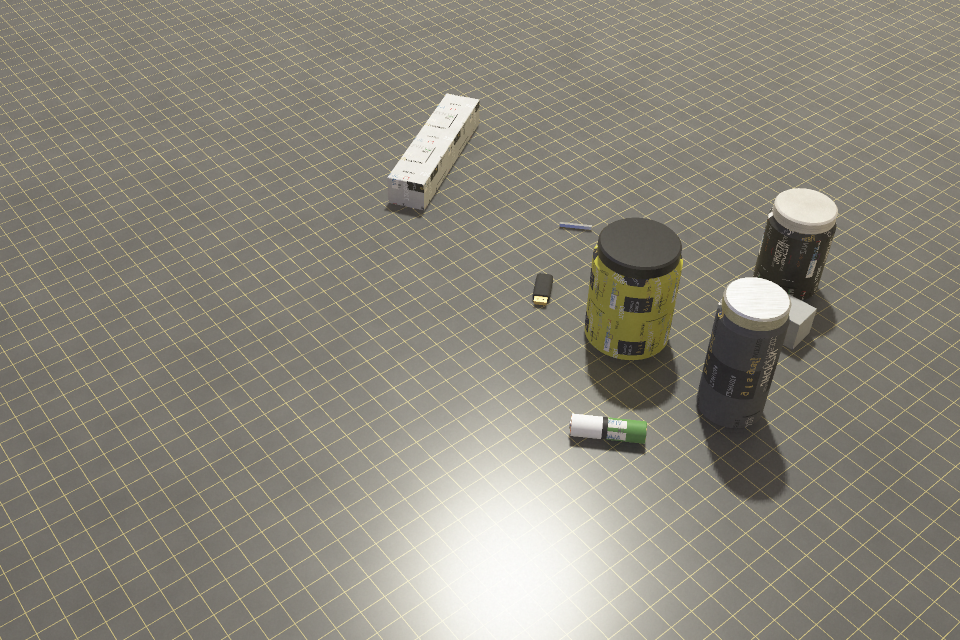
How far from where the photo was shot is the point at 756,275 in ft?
3.70

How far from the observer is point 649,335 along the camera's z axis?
102.2 cm

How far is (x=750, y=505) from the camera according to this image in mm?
917

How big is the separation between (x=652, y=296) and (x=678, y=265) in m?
0.04

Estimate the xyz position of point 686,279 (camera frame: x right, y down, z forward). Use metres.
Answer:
(0.229, -0.045, 1.145)

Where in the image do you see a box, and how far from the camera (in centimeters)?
(433, 152), 125.5 centimeters

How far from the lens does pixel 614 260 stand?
3.194ft

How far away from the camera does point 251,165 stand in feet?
4.25

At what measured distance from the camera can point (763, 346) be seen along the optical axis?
90.4cm

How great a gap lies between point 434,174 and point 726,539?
56.8 cm

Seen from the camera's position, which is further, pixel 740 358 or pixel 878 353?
pixel 878 353

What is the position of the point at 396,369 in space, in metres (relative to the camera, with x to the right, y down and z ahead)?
(-0.084, 0.050, 1.035)

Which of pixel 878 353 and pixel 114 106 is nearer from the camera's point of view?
pixel 878 353

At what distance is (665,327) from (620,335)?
48mm

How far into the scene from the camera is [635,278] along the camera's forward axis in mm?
975

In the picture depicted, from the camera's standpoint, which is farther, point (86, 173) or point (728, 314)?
point (86, 173)

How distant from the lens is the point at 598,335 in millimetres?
1039

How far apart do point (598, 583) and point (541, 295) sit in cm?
35.3
